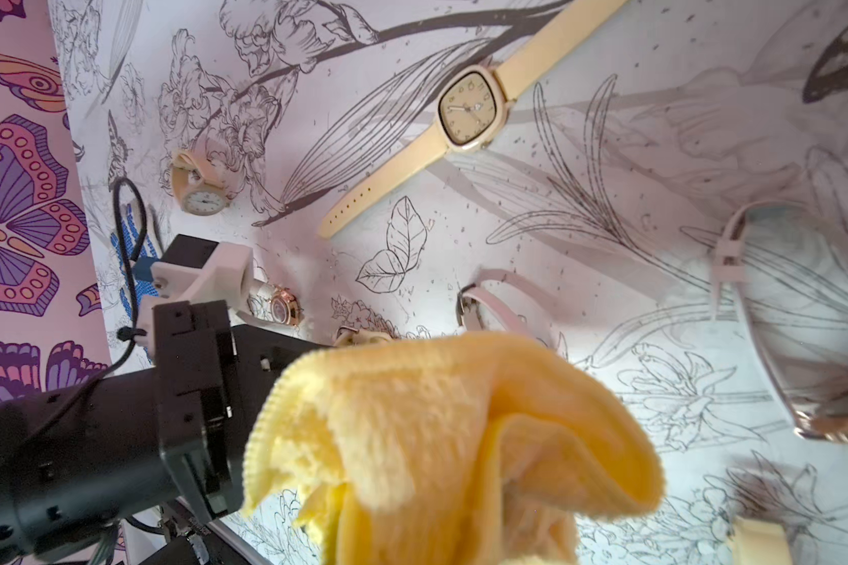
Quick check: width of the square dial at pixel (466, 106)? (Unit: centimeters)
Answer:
2.7 cm
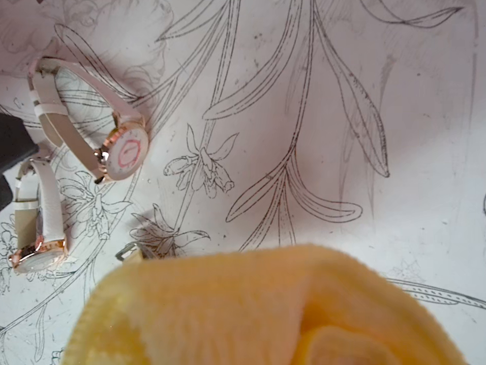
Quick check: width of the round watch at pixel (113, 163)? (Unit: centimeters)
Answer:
4.2 cm
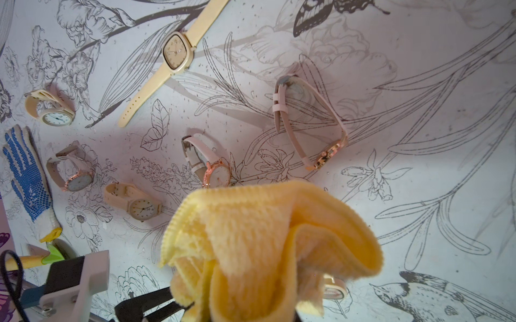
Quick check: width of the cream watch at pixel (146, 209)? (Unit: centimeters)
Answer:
3.2 cm
